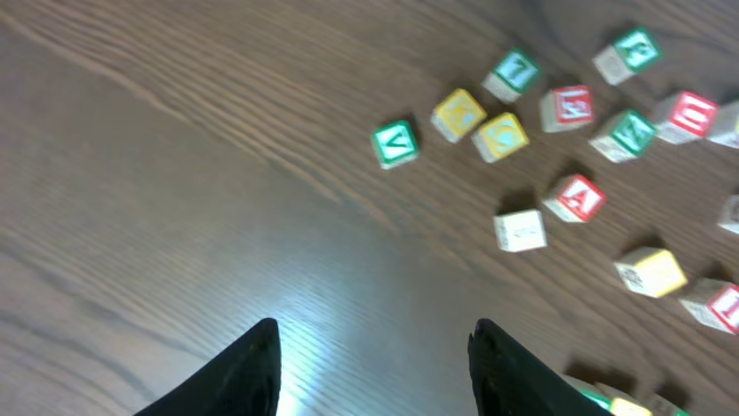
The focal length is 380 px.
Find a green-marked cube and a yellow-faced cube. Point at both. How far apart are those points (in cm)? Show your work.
Green-marked cube: pixel (394, 140), depth ≈ 31.4 cm
Yellow-faced cube: pixel (499, 139), depth ≈ 31.2 cm
Offset across the image ≈ 8.7 cm
Depth offset = 31.4 − 31.2 = 0.2 cm
Distance = √(offset across the image² + depth offset²) = √(8.7² + 0.2²) = 8.7 cm
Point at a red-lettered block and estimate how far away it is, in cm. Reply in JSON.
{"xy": [686, 113], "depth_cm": 30.6}
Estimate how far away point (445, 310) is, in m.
0.34
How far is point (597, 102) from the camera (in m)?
0.34
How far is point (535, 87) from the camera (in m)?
0.34
